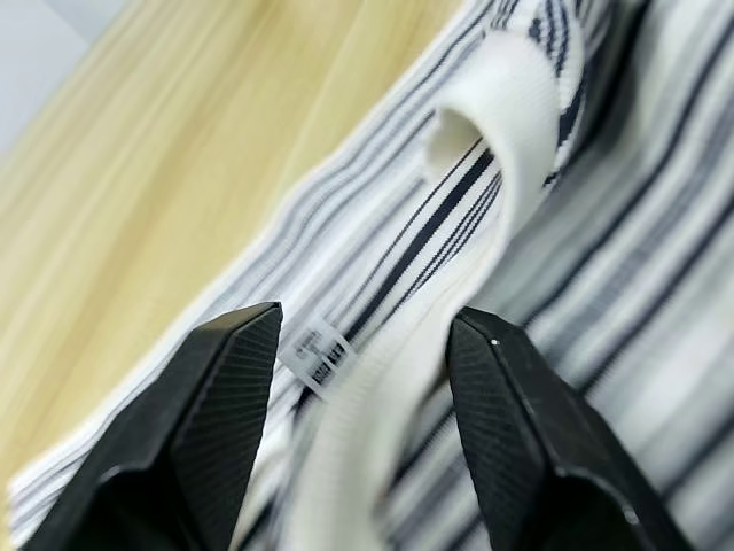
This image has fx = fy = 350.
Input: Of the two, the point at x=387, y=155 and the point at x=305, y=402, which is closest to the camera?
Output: point at x=305, y=402
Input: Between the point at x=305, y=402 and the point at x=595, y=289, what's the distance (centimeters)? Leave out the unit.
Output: 8.5
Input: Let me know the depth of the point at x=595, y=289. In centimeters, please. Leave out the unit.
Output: 8.6
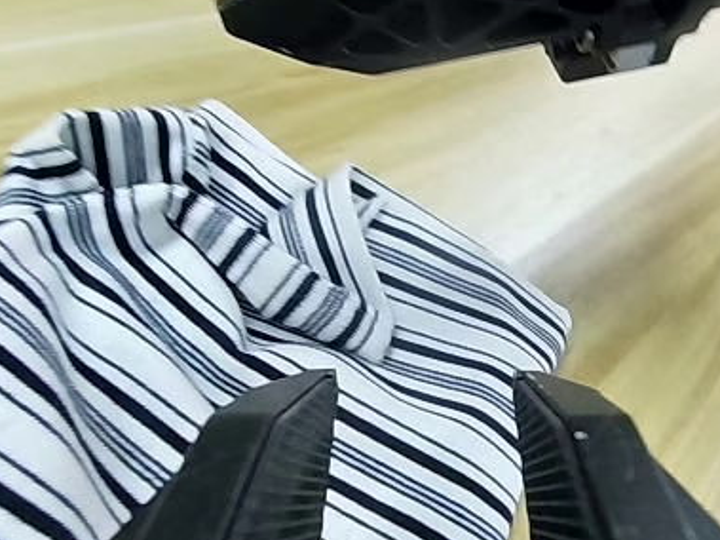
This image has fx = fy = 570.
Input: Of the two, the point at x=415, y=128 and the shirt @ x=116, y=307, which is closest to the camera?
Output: shirt @ x=116, y=307
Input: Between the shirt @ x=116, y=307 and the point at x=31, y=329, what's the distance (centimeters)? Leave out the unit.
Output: 2.1
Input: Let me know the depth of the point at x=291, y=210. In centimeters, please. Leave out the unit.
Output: 20.2
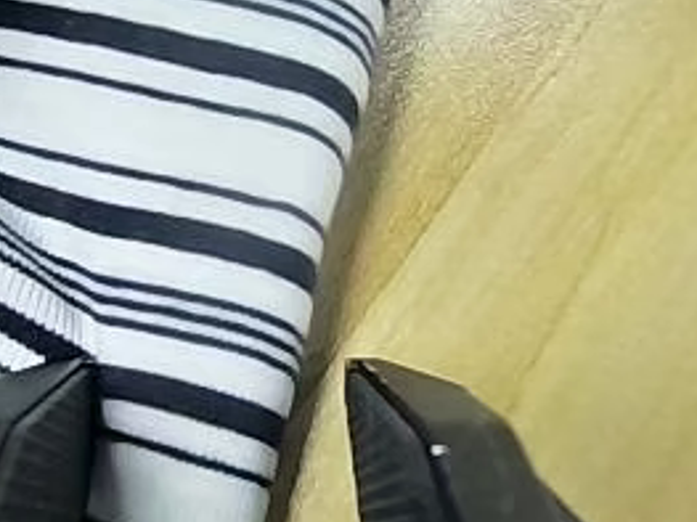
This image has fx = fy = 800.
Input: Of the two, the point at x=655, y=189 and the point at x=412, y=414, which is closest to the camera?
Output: point at x=412, y=414
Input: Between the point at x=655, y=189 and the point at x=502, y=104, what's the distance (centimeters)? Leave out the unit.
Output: 2.7
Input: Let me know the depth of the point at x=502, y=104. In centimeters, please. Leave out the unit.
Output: 13.4
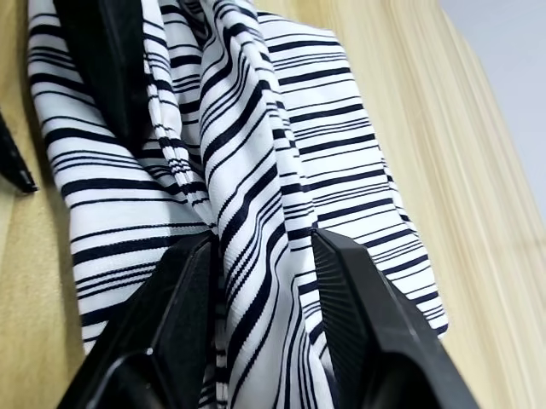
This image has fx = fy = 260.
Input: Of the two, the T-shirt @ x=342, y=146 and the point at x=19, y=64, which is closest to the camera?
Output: point at x=19, y=64
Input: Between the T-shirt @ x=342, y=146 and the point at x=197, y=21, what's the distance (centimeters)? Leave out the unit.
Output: 10.3
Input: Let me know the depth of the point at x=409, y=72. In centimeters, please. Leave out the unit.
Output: 33.1
